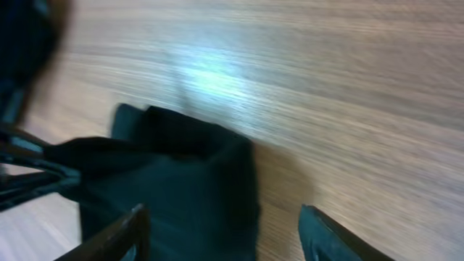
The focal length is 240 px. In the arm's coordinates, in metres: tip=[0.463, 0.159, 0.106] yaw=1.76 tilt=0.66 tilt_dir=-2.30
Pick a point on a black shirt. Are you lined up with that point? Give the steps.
Black shirt: pixel (181, 189)
Going straight down, the gripper lands at: (288, 180)
Offset right in the image: about -0.088 m
Offset up in the image: about -0.010 m
Image right, in the arm's axes = (cos(yaw), sin(yaw)) = (cos(1.76), sin(1.76)) = (-0.188, 0.982)
Image up, in the arm's axes = (-sin(yaw), cos(yaw)) = (-0.982, -0.188)
Move = offset right * image right + offset up * image up = -0.088 * (-0.188, 0.982) + (-0.010) * (-0.982, -0.188) = (0.026, -0.085) m
New position = tip + move = (0.463, 0.159) + (0.026, -0.085) = (0.489, 0.074) m
Distance to move = sqrt(0.026^2 + (-0.085)^2) = 0.089 m
Lined up (within 0.02 m)? 0.089 >= 0.02, so no
